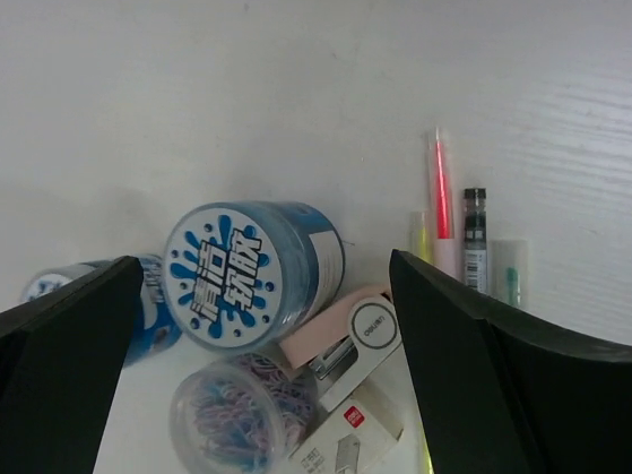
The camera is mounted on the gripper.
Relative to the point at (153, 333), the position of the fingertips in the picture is higher.
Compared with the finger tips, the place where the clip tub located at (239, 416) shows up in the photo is lower.
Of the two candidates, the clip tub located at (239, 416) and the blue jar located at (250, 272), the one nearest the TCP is the blue jar.
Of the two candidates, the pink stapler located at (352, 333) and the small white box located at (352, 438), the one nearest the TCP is the pink stapler.
